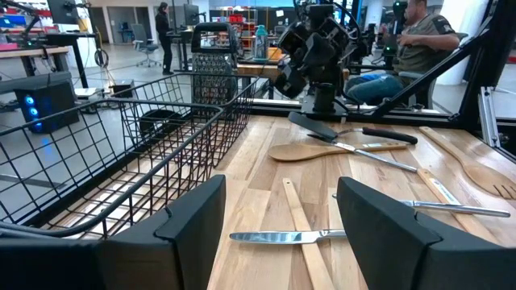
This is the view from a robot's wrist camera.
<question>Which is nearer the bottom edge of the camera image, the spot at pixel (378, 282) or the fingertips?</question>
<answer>the spot at pixel (378, 282)</answer>
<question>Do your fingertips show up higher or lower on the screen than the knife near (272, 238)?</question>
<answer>higher</answer>
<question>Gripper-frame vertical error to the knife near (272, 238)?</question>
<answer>15.2 centimetres down</answer>
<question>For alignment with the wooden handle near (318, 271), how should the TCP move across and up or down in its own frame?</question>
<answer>5.0 centimetres to the right and 15.8 centimetres down</answer>
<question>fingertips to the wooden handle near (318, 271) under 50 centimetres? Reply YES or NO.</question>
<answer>YES</answer>
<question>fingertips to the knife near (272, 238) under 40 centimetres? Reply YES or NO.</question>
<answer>YES</answer>
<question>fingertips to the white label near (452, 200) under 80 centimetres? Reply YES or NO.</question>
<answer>YES</answer>
